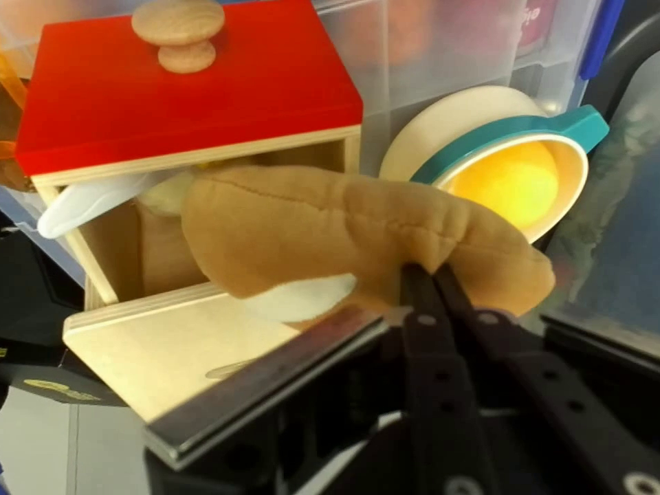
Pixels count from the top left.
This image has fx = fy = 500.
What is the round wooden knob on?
The round wooden knob is on the red top of the wooden box.

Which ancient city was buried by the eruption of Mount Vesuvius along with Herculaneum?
Pompeii was buried along with Herculaneum in AD 79.

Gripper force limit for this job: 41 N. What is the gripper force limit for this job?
The gripper force limit is 41 N.

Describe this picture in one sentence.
A gripper holds a tan, bread-like soft toy in front of a small wooden box with a red top, with a cream and teal cup and clear plastic bins nearby.

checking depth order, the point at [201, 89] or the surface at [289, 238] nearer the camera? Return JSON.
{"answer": "surface at [289, 238]"}

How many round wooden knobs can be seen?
Just one.

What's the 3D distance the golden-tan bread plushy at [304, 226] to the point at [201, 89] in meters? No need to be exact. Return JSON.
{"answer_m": 0.07}

